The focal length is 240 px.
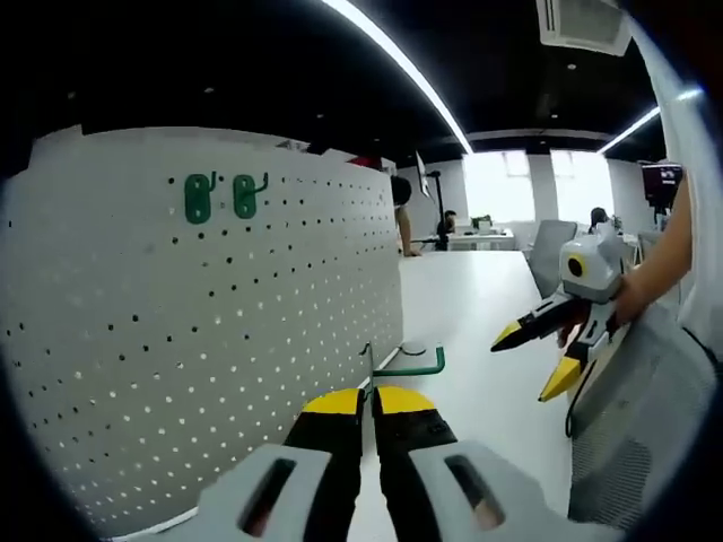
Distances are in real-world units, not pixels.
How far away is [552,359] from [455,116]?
4.378 meters

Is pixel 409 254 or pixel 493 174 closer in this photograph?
pixel 409 254

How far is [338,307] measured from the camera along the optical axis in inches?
13.08

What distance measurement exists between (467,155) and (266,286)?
590.5 centimetres

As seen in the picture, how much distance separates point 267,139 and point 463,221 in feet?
10.958

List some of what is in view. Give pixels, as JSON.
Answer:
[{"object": "green wire hook assembly", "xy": [411, 372]}]

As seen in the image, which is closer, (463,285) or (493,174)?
(463,285)

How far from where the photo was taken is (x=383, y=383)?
0.398m

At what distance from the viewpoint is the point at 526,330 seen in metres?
0.237

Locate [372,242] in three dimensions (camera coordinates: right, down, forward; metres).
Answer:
(0.013, -0.057, 0.403)

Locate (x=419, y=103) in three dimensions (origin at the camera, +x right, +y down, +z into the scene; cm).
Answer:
(83.4, -261.7, 286.4)

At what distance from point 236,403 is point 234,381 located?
0.027m

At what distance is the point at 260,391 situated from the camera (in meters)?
0.222

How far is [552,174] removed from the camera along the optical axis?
12.907 ft

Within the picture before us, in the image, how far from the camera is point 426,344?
20.13 inches

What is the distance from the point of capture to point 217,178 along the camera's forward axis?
0.177 metres

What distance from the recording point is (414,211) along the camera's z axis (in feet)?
16.722

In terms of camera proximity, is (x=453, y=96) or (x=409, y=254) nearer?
(x=409, y=254)
